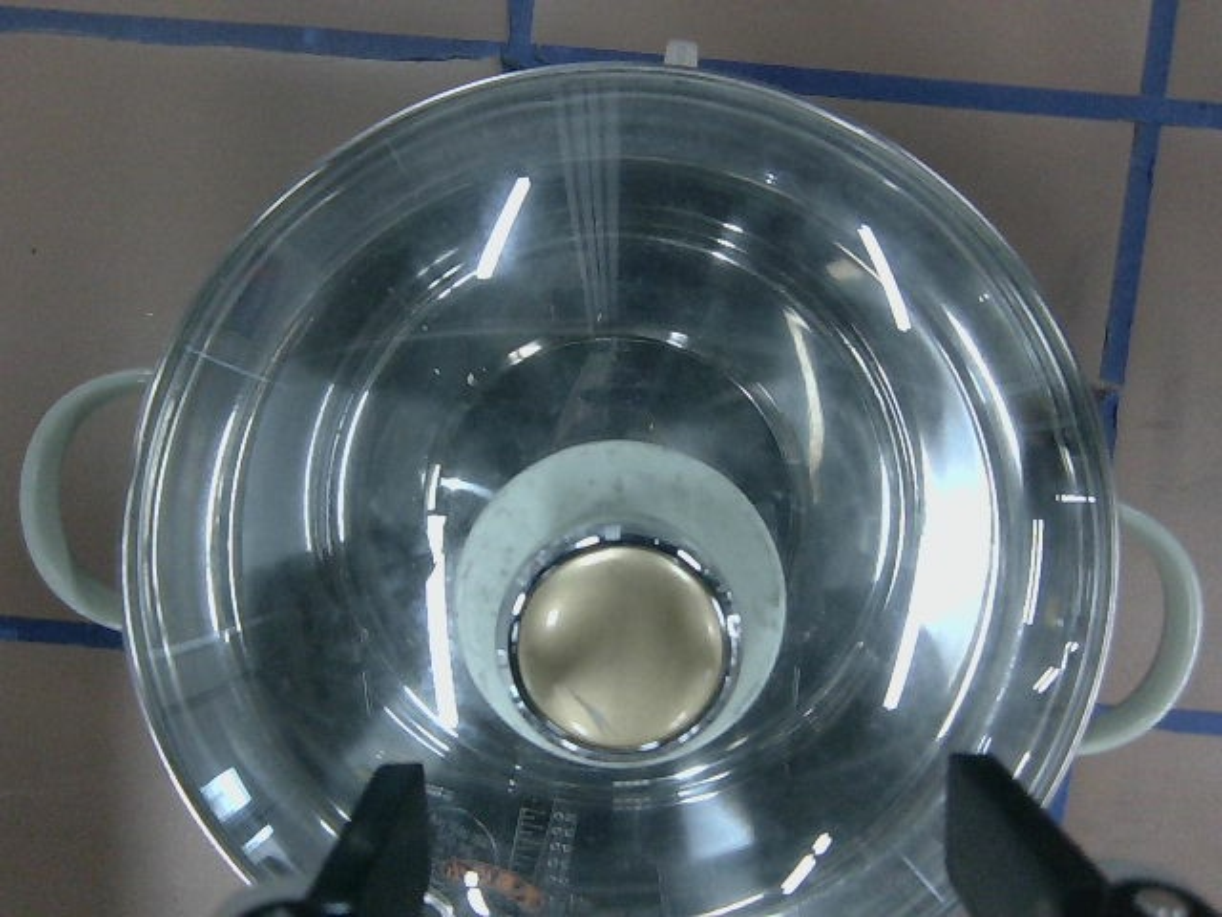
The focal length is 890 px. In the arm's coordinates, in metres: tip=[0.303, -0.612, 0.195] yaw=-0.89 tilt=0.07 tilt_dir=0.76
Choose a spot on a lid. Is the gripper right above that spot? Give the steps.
Lid: pixel (621, 463)
Spot straight below the gripper: (678, 767)
Offset right in the picture ≈ -0.009 m
Offset up in the picture ≈ 0.057 m
Picture right, in the arm's axes = (cos(yaw), sin(yaw)) = (cos(-0.89), sin(-0.89)) = (0.629, -0.777)
Picture up, in the arm's axes = (-sin(yaw), cos(yaw)) = (0.777, 0.629)
Move = offset right × picture right + offset up × picture up = -0.009 × (0.629, -0.777) + 0.057 × (0.777, 0.629) = (0.039, 0.043) m
Goal = tip + move = (0.303, -0.612) + (0.039, 0.043) = (0.342, -0.569) m
Distance to move = √(0.039² + 0.043²) = 0.058 m
Lined up (within 0.02 m)? 0.058 ≥ 0.02, so no
